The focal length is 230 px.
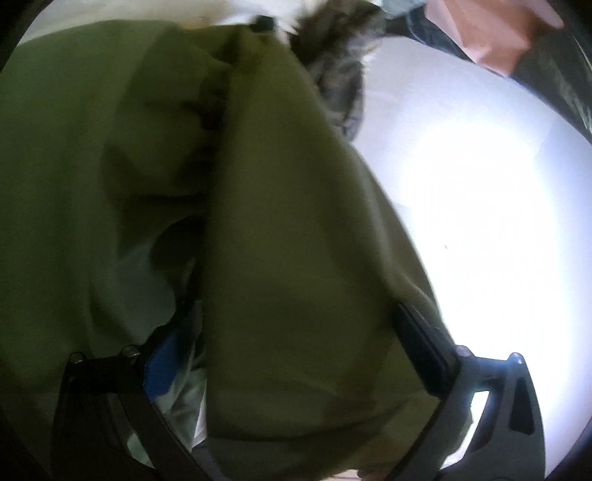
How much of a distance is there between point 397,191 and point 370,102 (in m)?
0.87

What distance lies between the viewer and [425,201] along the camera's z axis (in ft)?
5.71

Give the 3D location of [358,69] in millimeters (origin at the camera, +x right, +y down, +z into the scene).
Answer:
(119, -320, 333)

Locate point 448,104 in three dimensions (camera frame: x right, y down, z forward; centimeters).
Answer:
(106.8, -93.6, 112.0)

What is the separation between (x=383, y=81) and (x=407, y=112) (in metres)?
0.29

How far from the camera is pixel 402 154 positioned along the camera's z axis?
1.59 metres

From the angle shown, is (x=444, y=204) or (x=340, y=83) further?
(x=444, y=204)

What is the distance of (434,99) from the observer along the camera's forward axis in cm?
114.0

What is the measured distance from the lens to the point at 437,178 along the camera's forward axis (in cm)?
160.5

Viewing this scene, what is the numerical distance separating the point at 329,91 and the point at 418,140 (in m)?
1.49

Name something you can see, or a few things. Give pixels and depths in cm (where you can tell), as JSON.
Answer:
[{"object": "camouflage garment", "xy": [340, 74], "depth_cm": 32.2}, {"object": "pink paper sheet", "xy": [492, 29]}, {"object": "olive-green pants", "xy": [289, 229]}]

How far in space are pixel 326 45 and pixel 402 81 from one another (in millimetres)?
1279

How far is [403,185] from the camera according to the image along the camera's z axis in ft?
5.97

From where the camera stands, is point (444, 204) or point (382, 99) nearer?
point (382, 99)

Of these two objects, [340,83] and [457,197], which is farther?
[457,197]

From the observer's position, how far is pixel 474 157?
134.0 cm

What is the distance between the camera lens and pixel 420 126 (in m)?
1.35

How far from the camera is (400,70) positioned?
41.85 inches
